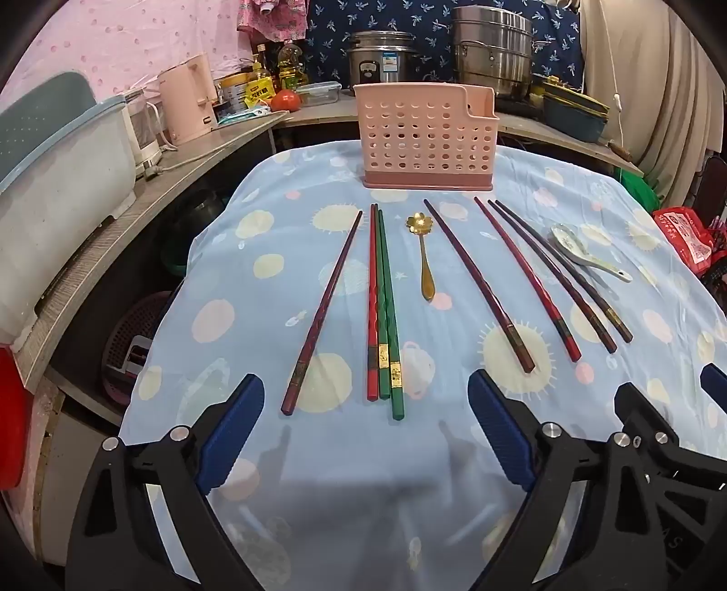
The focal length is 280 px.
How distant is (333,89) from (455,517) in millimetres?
988

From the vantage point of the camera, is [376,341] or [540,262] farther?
[540,262]

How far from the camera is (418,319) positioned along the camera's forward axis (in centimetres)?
21.2

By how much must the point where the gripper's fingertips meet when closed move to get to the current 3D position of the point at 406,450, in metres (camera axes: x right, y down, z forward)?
(0.026, 0.058, 0.017)

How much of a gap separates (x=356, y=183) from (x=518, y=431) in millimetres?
369

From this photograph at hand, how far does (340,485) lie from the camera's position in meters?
0.134

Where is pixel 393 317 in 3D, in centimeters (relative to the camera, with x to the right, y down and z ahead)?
(2.2, 1.7, 21.3)

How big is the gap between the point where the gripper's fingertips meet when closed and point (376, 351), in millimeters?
64

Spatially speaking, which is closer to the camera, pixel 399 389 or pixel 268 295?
pixel 399 389

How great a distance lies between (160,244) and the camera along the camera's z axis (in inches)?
23.12

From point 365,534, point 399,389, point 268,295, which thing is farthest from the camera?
point 268,295

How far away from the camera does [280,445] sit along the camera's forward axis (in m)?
0.152

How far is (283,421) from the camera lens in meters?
0.164

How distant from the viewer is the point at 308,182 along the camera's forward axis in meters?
0.384

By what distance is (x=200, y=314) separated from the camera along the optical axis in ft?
0.754

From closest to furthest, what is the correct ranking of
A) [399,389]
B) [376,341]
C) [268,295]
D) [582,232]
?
[399,389] < [376,341] < [268,295] < [582,232]

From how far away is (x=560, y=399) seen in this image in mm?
152

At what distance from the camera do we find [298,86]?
80.9 cm

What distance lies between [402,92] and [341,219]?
6.84 inches

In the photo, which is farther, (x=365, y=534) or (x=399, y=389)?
(x=399, y=389)

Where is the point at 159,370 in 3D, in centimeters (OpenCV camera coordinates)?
(-17.7, 6.5, 18.8)

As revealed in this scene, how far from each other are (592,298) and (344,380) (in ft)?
0.797

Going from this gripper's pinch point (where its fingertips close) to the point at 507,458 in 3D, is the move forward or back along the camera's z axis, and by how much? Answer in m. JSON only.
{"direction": "back", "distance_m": 0.060}

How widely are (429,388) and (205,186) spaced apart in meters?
0.696

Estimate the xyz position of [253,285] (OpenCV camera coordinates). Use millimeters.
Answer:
(-104, -9, 250)

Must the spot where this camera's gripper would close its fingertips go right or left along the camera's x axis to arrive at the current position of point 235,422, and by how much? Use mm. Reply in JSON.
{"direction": "left", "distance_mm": 45}

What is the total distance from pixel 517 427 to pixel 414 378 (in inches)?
4.43
